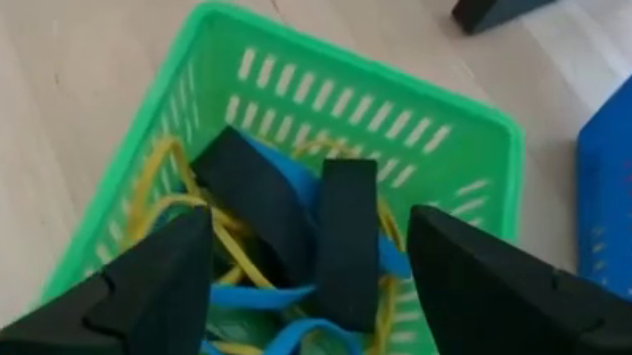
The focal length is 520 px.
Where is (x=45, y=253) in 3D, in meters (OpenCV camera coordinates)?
(-0.091, 0.026, 0.169)

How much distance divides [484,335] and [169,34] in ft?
0.588

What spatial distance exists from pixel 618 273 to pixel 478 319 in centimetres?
13.9

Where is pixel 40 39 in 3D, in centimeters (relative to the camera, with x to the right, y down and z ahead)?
(-11.1, -5.6, 19.6)

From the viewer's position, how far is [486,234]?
9.5 centimetres

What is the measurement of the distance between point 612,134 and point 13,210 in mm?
232

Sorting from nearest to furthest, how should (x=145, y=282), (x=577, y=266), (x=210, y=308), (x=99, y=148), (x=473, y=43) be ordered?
1. (x=145, y=282)
2. (x=210, y=308)
3. (x=99, y=148)
4. (x=577, y=266)
5. (x=473, y=43)

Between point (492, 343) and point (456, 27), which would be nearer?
point (492, 343)

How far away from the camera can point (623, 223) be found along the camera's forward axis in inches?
7.82

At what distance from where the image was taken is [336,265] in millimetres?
168

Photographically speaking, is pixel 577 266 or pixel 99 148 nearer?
pixel 99 148

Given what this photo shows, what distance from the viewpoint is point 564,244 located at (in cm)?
22.8

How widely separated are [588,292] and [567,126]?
200 millimetres

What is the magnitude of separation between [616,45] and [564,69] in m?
0.042

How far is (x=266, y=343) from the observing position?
166 millimetres

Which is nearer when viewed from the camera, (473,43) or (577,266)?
(577,266)

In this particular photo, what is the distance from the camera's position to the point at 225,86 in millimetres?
178

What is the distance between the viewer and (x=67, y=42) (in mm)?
199

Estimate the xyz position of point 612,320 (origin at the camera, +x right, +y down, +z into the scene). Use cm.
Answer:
(3.6, 1.7, 6.7)

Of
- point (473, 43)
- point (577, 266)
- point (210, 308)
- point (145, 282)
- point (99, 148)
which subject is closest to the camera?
point (145, 282)

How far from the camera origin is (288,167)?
0.586ft

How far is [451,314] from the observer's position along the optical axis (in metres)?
0.092
